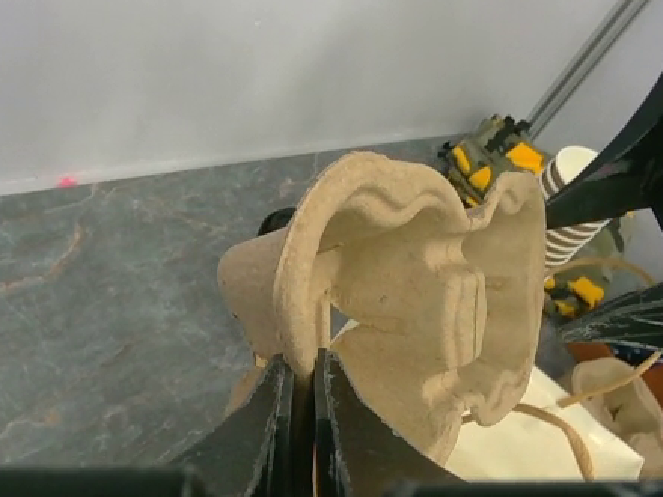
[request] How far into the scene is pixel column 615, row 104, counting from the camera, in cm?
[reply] 95.9 cm
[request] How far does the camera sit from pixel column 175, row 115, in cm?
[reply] 68.8 cm
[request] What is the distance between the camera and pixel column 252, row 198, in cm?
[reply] 75.8 cm
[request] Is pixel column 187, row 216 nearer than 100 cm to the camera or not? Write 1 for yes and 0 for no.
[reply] 1
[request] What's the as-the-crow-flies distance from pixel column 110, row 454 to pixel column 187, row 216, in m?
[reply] 0.295 m
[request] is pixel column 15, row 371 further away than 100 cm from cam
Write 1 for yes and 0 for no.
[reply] 0
